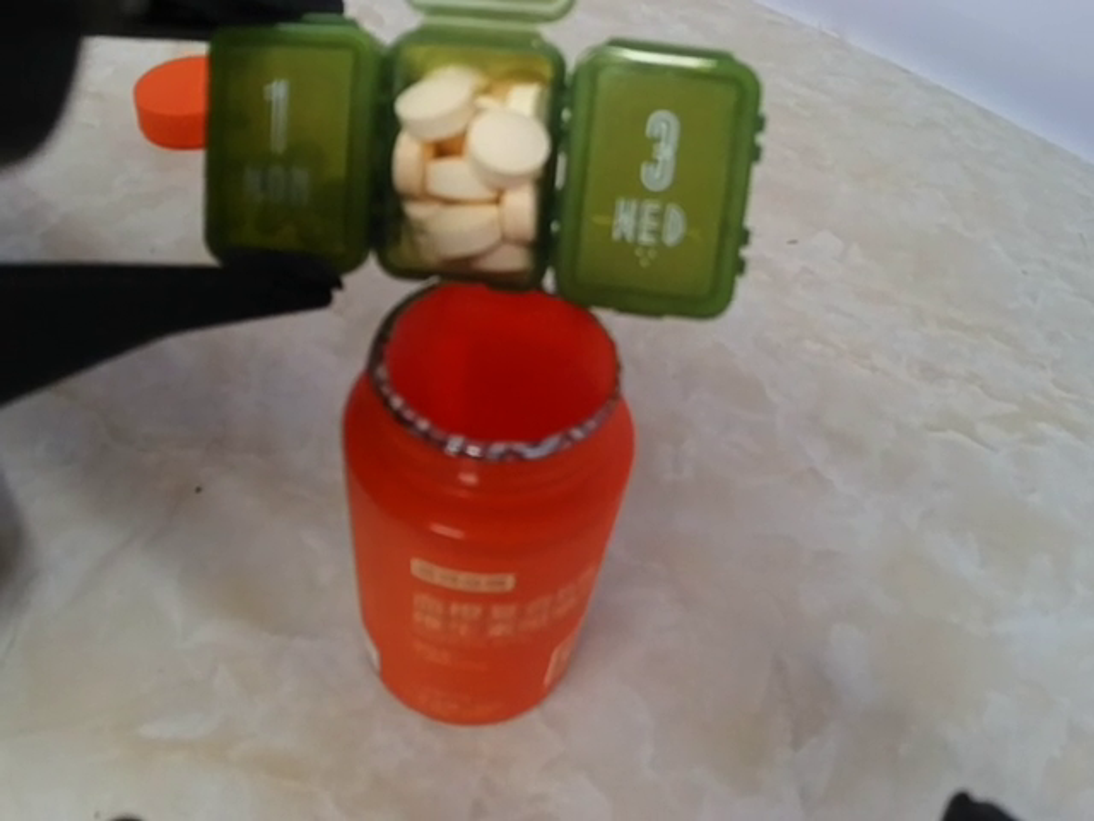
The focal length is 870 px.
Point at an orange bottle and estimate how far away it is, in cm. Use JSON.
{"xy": [491, 428], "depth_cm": 13.6}
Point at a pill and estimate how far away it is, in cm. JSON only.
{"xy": [506, 141], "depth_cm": 12.7}
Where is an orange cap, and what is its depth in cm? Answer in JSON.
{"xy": [173, 93], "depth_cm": 33.6}
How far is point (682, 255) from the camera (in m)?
0.130
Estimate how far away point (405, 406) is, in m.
0.135
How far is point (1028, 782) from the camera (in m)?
0.206
